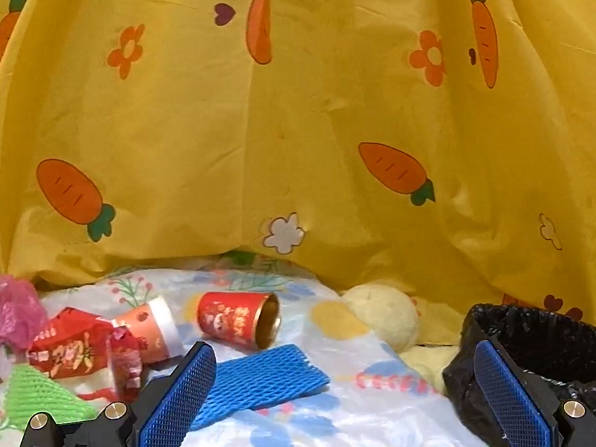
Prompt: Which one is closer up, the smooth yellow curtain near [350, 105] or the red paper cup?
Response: The red paper cup

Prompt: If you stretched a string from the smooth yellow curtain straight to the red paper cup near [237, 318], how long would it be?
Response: 38.5 centimetres

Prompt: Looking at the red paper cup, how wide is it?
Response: 6.5 centimetres

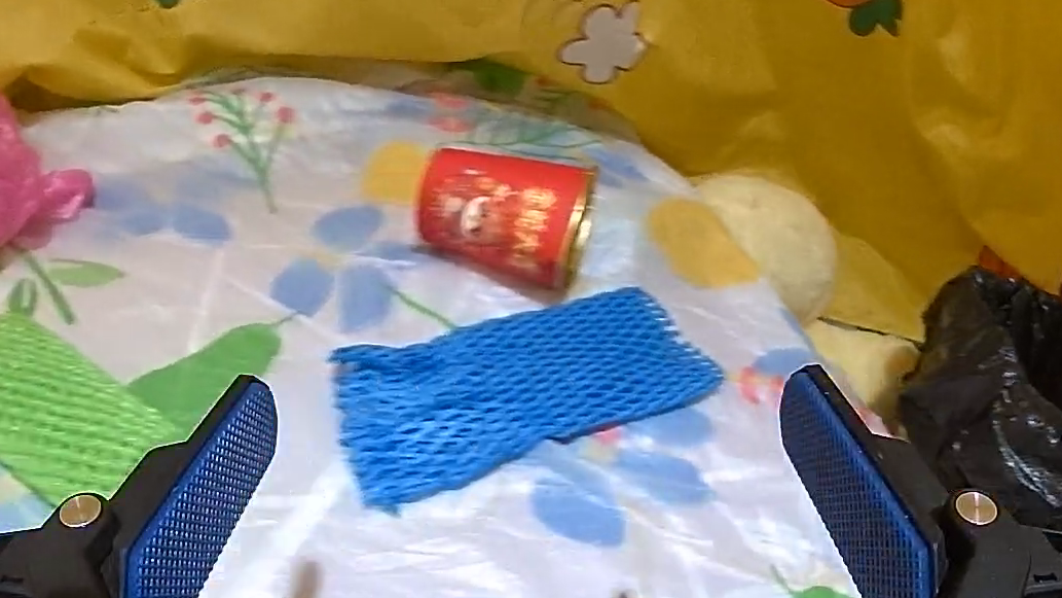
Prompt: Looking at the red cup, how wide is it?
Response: 6.1 centimetres

